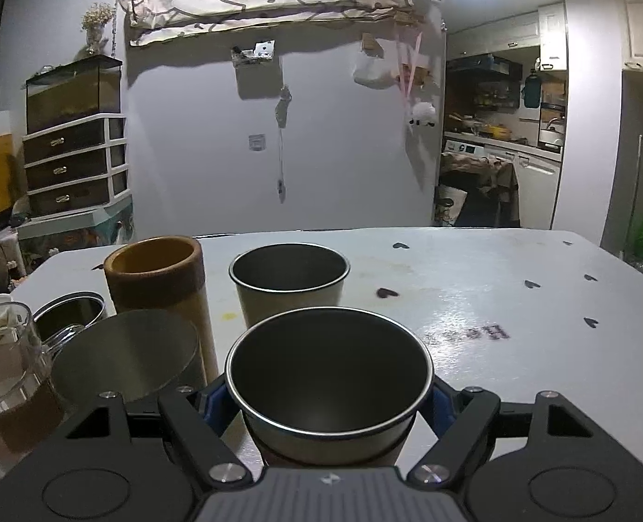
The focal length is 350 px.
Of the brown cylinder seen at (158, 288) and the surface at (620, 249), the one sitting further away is the surface at (620, 249).
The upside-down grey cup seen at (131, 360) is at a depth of 15 cm.
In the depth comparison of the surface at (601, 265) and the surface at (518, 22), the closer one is the surface at (601, 265).
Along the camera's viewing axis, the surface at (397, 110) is 112 cm out.
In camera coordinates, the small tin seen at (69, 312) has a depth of 24 cm.
